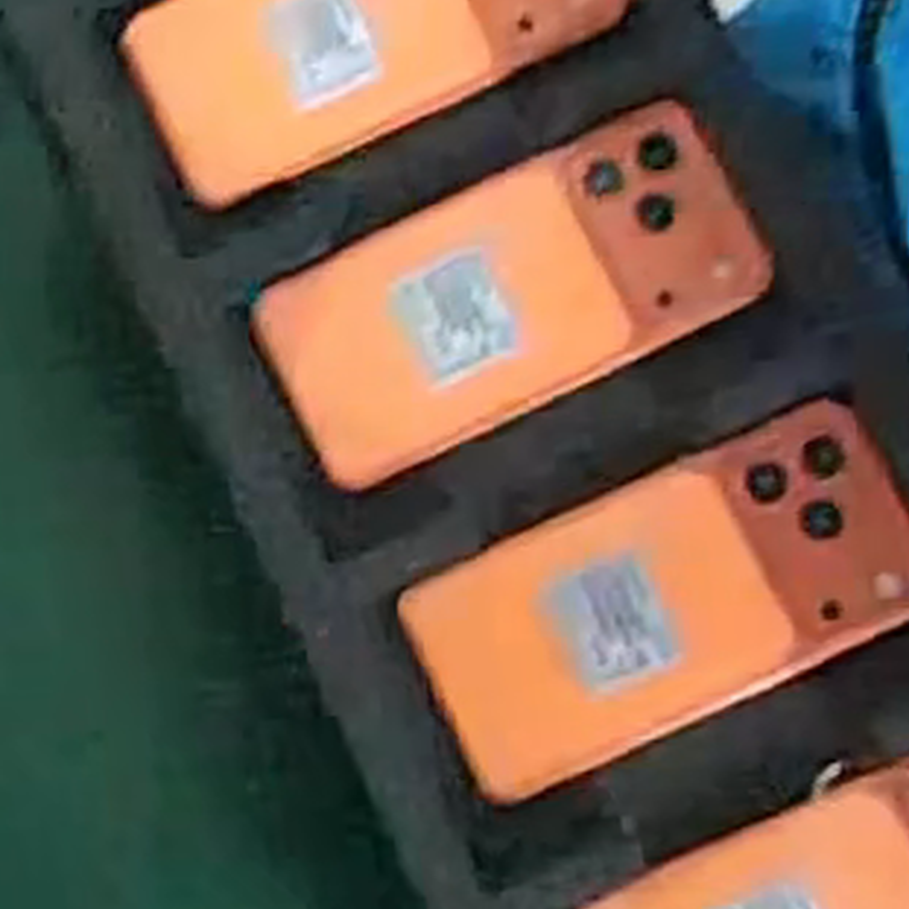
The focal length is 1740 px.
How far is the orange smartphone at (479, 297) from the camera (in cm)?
58.9
